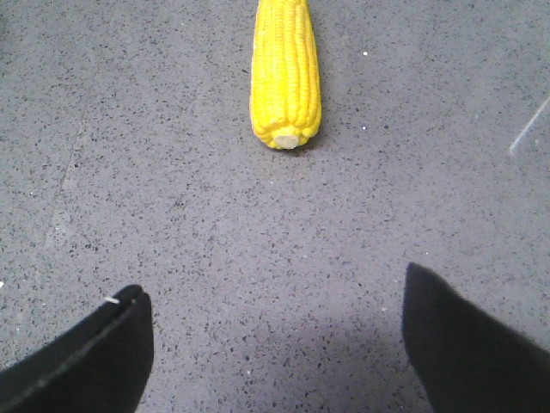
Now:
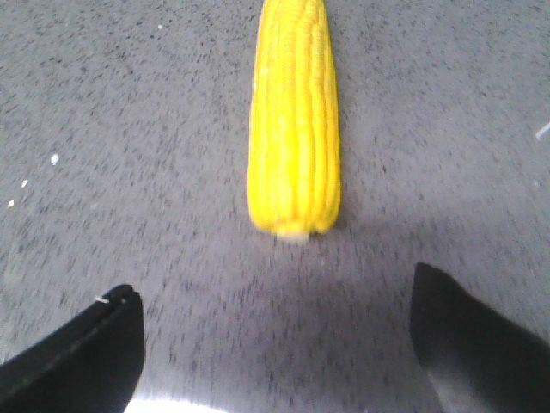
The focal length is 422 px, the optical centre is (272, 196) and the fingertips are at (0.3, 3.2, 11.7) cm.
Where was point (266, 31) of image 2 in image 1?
[262, 10]
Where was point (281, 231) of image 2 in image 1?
[276, 134]
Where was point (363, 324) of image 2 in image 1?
[343, 209]
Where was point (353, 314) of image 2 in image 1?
[336, 203]
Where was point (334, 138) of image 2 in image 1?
[315, 73]
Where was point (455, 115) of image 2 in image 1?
[411, 74]
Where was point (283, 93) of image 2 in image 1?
[275, 43]
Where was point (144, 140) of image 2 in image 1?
[171, 95]
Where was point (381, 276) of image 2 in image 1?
[357, 179]
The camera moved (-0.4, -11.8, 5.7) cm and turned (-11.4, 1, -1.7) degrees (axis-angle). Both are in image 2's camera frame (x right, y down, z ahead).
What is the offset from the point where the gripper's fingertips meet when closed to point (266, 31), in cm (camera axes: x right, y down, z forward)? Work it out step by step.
Same point in image 1: (262, 10)
Lens distortion: small
Without the rotation = (262, 10) rotated by (11.4, -1, 1.7) degrees = (261, -102)
Parallax in y = -102 - 31 = -133 px
Pixels from centre = -102 - 196 = -298 px
Depth = (focal length * move down - pixels from centre * move ahead) / parallax = (422 * (-11.8) - (-298) * 5.7) / (-133) = (-4979.6 - (-1698.6)) / (-133) = -3281 / (-133) = 24.7 cm
Right of the camera = (x - centre x) * depth / focal length = (266 - 272) * 24.7 / 422 = -0.4 cm
Down from the camera = (y - centre y) * depth / focal length = (31 - 196) * 24.7 / 422 = -9.7 cm
Offset = (right, down, depth) - fingertips = (-0.4, -9.7, 24.7) - (0.3, 3.2, 11.7) = (-0.7, -12.9, 13.0) cm
Between the fingers? no
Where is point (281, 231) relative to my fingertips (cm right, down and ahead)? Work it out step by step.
Same point in image 1: (276, 134)
Lens distortion: small
Without the rotation = (276, 134) rotated by (11.4, -1, 1.7) degrees = (272, 44)
Parallax in y = 44 - 231 = -187 px
Pixels from centre = 44 - 196 = -152 px
Depth = (focal length * move down - pixels from centre * move ahead) / parallax = (422 * (-11.8) - (-152) * 5.7) / (-187) = (-4979.6 - (-866.4)) / (-187) = -4113.2 / (-187) = 22.0 cm
Right of the camera = (x - centre x) * depth / focal length = (281 - 272) * 22.0 / 422 = 0.5 cm
Down from the camera = (y - centre y) * depth / focal length = (231 - 196) * 22.0 / 422 = 1.8 cm
Offset = (right, down, depth) - fingertips = (0.5, 1.8, 22.0) - (0.3, 3.2, 11.7) = (0.2, -1.4, 10.3) cm
Between the fingers? no
